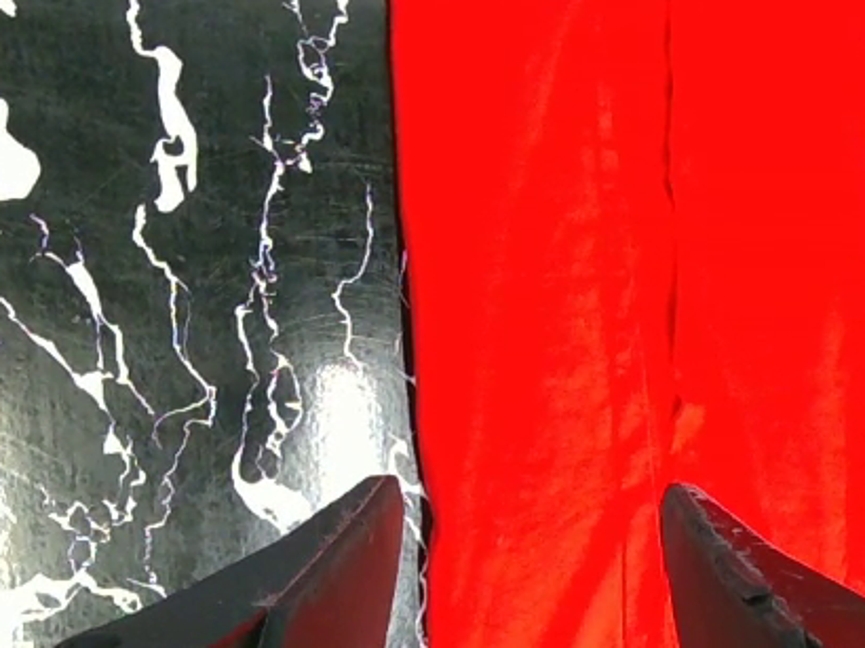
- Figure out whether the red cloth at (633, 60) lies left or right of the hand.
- Right, as far as I can tell.
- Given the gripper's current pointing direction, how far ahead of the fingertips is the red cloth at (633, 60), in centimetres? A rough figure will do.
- That'd be 24 cm.
